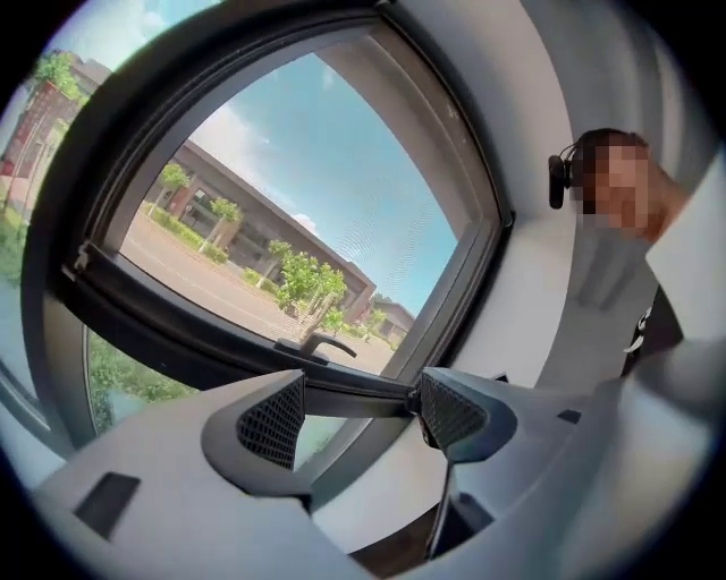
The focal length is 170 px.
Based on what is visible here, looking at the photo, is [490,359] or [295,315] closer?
[295,315]

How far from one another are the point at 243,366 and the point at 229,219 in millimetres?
236

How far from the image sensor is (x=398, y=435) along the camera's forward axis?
47.0 cm

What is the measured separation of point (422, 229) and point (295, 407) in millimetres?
449

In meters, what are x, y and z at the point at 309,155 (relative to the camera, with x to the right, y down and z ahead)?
(-0.089, -0.229, 0.246)

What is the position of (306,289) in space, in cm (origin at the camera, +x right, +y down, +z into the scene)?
(-10.4, 0.2, 32.1)

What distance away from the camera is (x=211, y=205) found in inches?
7.77

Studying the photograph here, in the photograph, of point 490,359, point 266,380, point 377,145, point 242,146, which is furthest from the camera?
point 490,359

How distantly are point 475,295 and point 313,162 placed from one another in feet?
1.956

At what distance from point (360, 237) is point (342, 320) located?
184mm

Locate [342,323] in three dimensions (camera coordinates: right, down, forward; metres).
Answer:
(-0.043, 0.079, 0.381)

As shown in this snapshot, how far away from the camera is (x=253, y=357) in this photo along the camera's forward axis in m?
0.242

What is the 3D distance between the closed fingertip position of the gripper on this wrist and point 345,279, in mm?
261

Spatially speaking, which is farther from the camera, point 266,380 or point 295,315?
point 295,315

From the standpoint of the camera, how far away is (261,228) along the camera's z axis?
250 mm

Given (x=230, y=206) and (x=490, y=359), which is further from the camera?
(x=490, y=359)

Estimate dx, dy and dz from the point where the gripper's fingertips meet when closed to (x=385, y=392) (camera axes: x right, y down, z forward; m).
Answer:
(0.060, 0.239, 0.327)

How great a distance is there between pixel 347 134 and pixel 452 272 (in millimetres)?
499

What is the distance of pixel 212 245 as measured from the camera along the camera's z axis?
21.5cm

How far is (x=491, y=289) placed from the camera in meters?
0.522

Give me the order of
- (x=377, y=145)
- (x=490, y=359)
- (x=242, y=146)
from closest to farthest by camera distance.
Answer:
(x=242, y=146), (x=377, y=145), (x=490, y=359)

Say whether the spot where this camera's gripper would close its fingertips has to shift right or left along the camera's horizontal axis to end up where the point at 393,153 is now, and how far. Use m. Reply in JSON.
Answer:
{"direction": "right", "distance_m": 0.061}

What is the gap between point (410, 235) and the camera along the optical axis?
0.408 meters

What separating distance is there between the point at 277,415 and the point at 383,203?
1.255 ft

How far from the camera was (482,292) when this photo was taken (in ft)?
1.733

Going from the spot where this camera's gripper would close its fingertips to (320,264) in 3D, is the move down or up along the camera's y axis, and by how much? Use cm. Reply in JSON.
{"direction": "up", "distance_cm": 10.0}

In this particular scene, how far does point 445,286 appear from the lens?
54.4 cm
